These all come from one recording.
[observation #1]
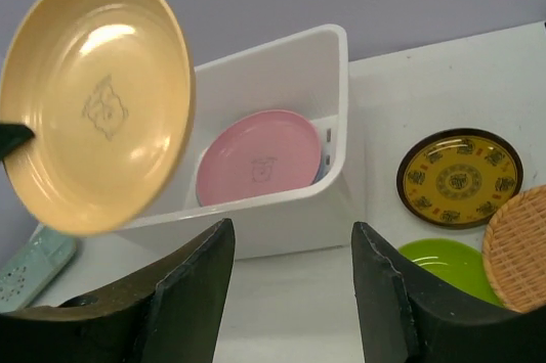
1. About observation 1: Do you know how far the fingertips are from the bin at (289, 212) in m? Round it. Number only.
0.27
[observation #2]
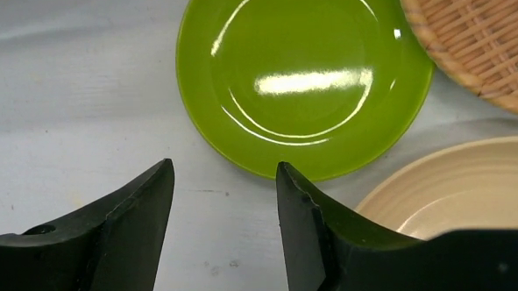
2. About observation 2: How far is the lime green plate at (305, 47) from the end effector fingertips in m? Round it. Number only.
0.10
